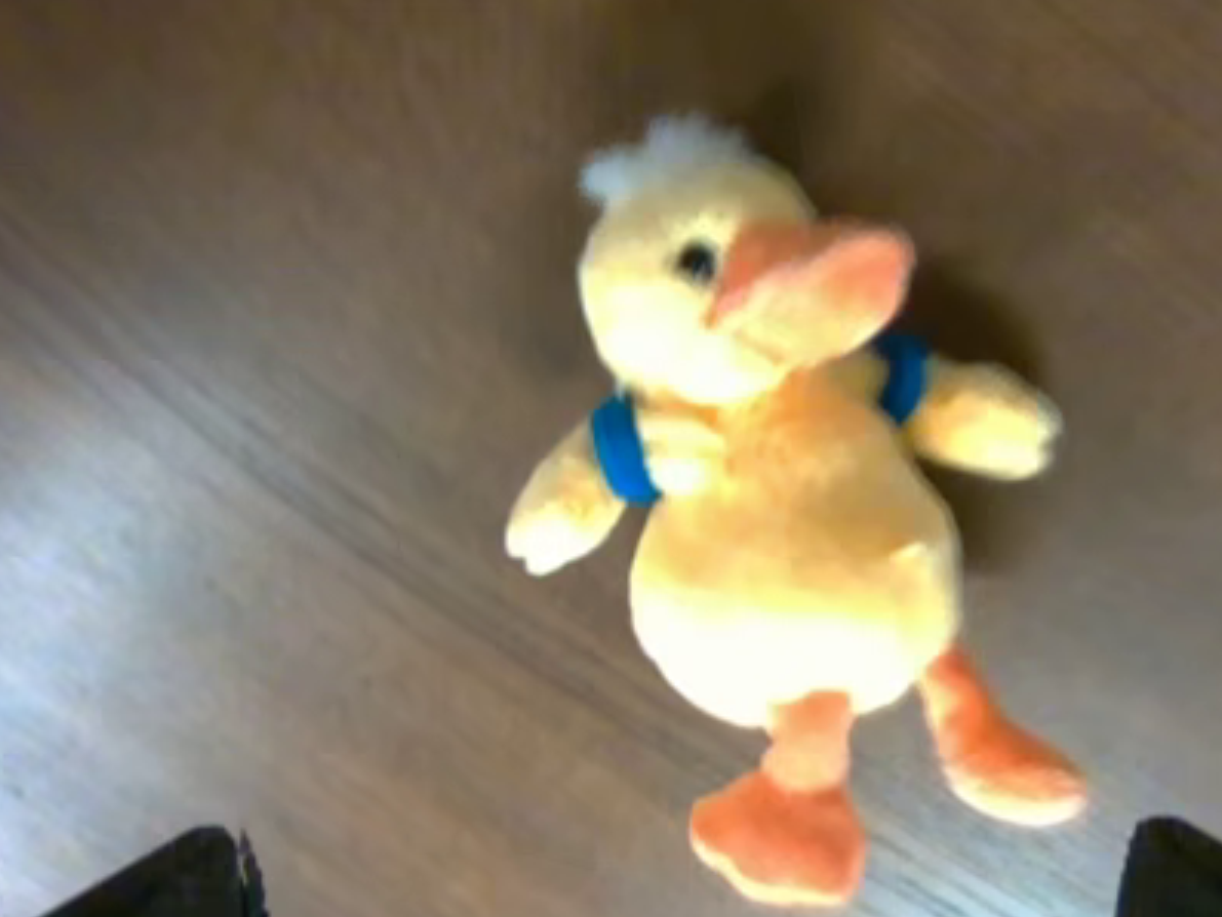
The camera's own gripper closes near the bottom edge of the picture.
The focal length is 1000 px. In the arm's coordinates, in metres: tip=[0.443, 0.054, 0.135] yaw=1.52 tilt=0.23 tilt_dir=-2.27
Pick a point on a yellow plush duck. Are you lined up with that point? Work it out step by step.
Yellow plush duck: pixel (764, 426)
Spot straight below the gripper: (780, 566)
Gap right in the image ≈ -0.005 m
Gap up in the image ≈ 0.022 m
Image right, in the arm's axes = (cos(yaw), sin(yaw)) = (cos(1.52), sin(1.52)) = (0.051, 0.999)
Image up, in the arm's axes = (-sin(yaw), cos(yaw)) = (-0.999, 0.051)
Move = gap right · image right + gap up · image up = -0.005 · (0.051, 0.999) + 0.022 · (-0.999, 0.051) = (-0.022, -0.004) m
Target = tip + move = (0.443, 0.054) + (-0.022, -0.004) = (0.421, 0.050) m
Distance to move = √((-0.022)² + (-0.004)²) = 0.022 m
Lined up (within 0.02 m)? 0.022 ≥ 0.02, so no
